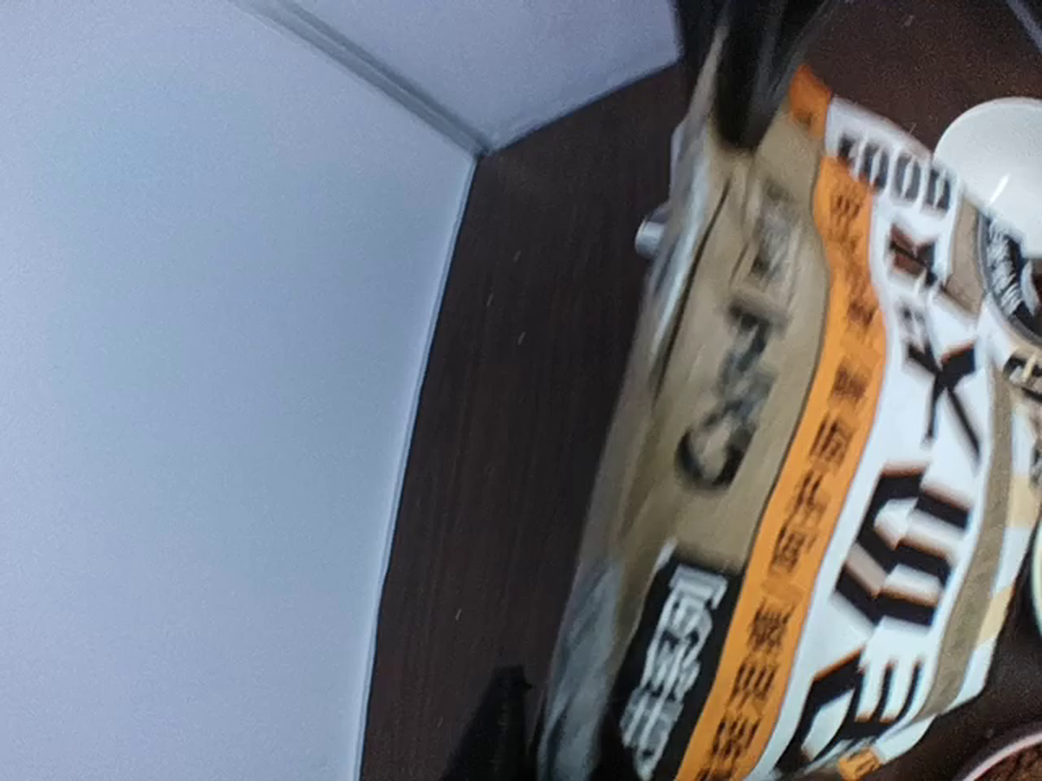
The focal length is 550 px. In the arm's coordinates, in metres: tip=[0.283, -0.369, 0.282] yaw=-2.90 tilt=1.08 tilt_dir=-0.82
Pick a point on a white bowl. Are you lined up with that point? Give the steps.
White bowl: at (985, 161)
Going straight down, the gripper lands at: (842, 643)
Gap right in the picture ≈ 0.182 m
Gap up in the picture ≈ 0.259 m
Picture right, in the arm's axes = (cos(yaw), sin(yaw)) = (cos(-2.90), sin(-2.90)) = (-0.971, -0.239)
Picture up, in the arm's axes = (-sin(yaw), cos(yaw)) = (0.239, -0.971)
Move = gap right × picture right + gap up × picture up = 0.182 × (-0.971, -0.239) + 0.259 × (0.239, -0.971) = (-0.115, -0.295) m
Goal = tip + move = (0.283, -0.369) + (-0.115, -0.295) = (0.168, -0.664) m
Distance to move = √((-0.115)² + (-0.295)²) = 0.317 m
Lined up (within 0.02 m)? 0.317 ≥ 0.02, so no
